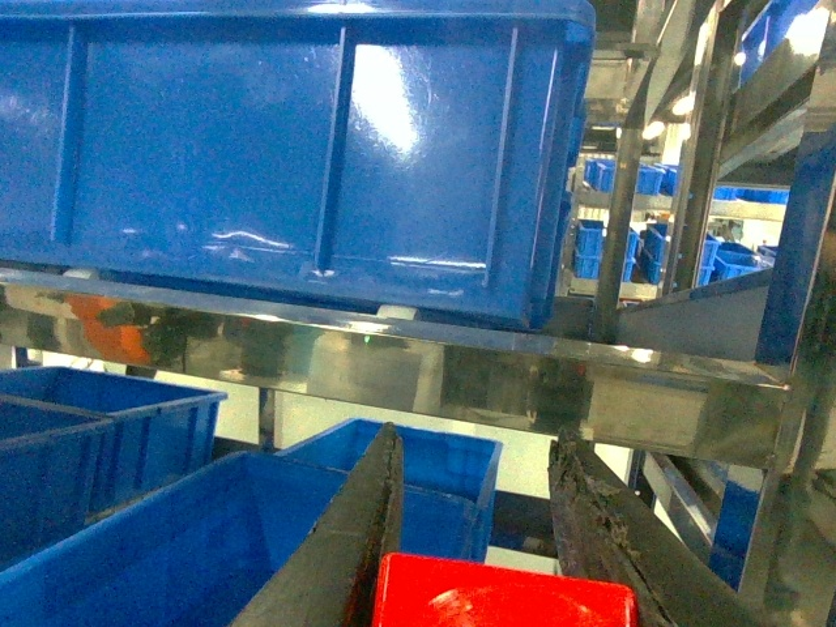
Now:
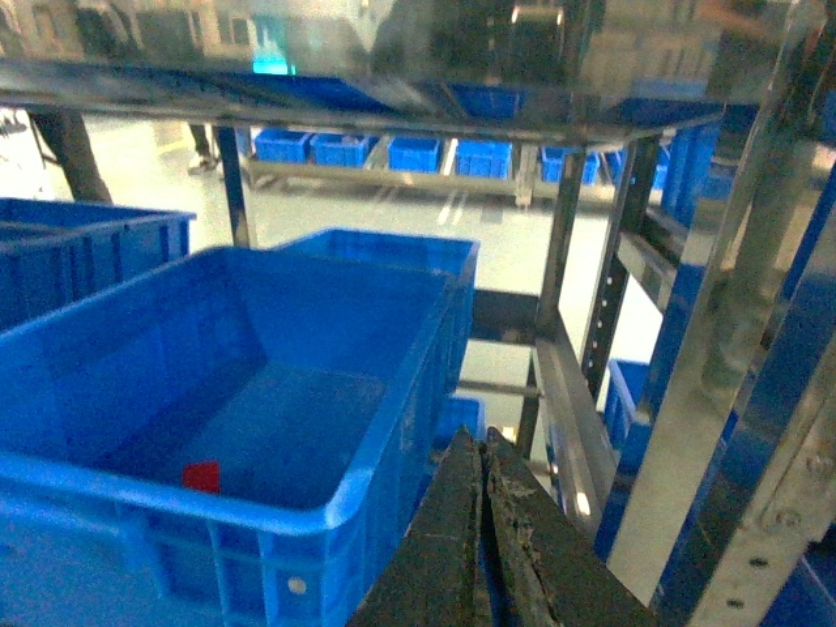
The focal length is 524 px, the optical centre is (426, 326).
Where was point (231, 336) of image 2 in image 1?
[240, 545]
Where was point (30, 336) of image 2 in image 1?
[35, 571]
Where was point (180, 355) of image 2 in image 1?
[184, 571]
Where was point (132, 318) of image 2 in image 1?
[143, 537]
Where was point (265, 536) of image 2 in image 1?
out of view
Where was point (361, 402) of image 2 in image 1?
out of view
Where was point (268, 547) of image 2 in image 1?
out of view
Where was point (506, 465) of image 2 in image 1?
on the gripper
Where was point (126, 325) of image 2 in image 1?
[134, 546]
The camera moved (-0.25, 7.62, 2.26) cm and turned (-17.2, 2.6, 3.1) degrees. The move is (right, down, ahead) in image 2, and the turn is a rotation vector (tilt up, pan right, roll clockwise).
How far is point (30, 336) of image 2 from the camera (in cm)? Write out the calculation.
In image 1: (35, 571)
Lens distortion: small
Without the rotation = (35, 571) rotated by (17.2, -2.6, -3.1) degrees = (45, 423)
Disparity in y = 423 - 336 = 87 px
Pixels from centre = 423 - 326 = 97 px
Depth = (focal length · move down - pixels from centre · move ahead) / disparity = (524 · 7.62 - 97 · 2.26) / 87 = (3992.88 - 219.22) / 87 = 3773.66 / 87 = 43.4 cm
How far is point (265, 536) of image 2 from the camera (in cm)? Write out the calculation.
In image 1: out of view, so can't triangulate
Depth ≈ 25.9 cm
